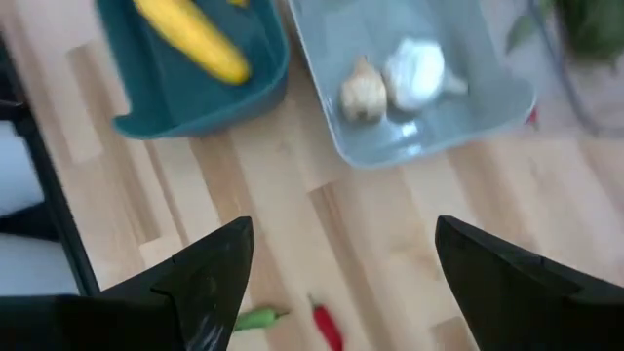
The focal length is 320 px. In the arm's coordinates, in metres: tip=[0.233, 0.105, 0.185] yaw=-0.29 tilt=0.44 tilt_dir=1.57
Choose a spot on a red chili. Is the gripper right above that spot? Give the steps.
Red chili: at (327, 323)
Spot straight below the gripper: (354, 209)
Gap right in the picture ≈ -0.025 m
Gap up in the picture ≈ -0.102 m
Picture right, in the arm's axes = (cos(yaw), sin(yaw)) = (cos(-0.29), sin(-0.29)) = (0.958, -0.286)
Picture up, in the arm's axes = (-sin(yaw), cos(yaw)) = (0.286, 0.958)
Move = gap right · picture right + gap up · picture up = -0.025 · (0.958, -0.286) + (-0.102) · (0.286, 0.958) = (-0.053, -0.091) m
Goal = tip + move = (0.233, 0.105) + (-0.053, -0.091) = (0.180, 0.014) m
Length of the move = √((-0.053)² + (-0.091)²) = 0.105 m
Lined up (within 0.02 m)? 0.105 ≥ 0.02, so no
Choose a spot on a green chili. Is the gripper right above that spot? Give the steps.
Green chili: at (255, 319)
Spot straight below the gripper: (354, 209)
Gap right in the picture ≈ -0.089 m
Gap up in the picture ≈ -0.100 m
Picture right, in the arm's axes = (cos(yaw), sin(yaw)) = (cos(-0.29), sin(-0.29)) = (0.958, -0.286)
Picture up, in the arm's axes = (-sin(yaw), cos(yaw)) = (0.286, 0.958)
Move = gap right · picture right + gap up · picture up = -0.089 · (0.958, -0.286) + (-0.100) · (0.286, 0.958) = (-0.114, -0.070) m
Goal = tip + move = (0.233, 0.105) + (-0.114, -0.070) = (0.119, 0.035) m
Length of the move = √((-0.114)² + (-0.070)²) = 0.134 m
Lined up (within 0.02 m)? 0.134 ≥ 0.02, so no
